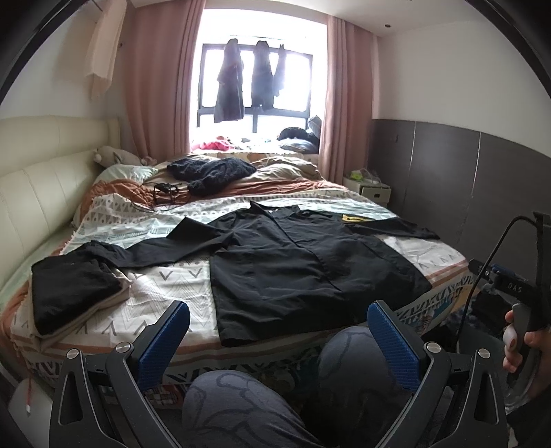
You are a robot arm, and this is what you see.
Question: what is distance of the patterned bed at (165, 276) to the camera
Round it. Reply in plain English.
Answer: Relative to the camera, the patterned bed at (165, 276) sits at a depth of 19 inches.

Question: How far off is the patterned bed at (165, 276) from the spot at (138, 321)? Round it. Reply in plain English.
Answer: The estimated distance from the patterned bed at (165, 276) to the spot at (138, 321) is 7 inches.

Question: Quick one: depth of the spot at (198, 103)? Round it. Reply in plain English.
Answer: The spot at (198, 103) sits 90 inches from the camera.

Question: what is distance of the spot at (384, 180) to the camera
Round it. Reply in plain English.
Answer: Judging by eye, the spot at (384, 180) is 80 inches from the camera.

